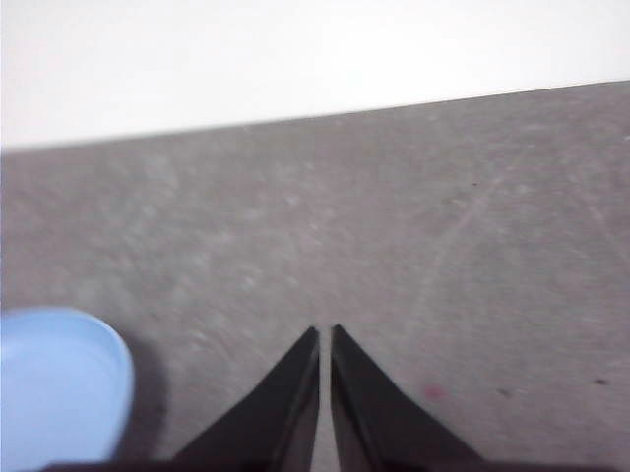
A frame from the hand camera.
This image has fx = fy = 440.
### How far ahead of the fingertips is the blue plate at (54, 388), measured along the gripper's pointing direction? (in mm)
123

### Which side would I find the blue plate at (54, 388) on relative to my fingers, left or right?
left

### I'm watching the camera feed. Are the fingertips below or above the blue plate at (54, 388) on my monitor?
above

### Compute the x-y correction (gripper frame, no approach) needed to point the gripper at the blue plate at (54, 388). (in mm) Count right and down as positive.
(-170, 121)

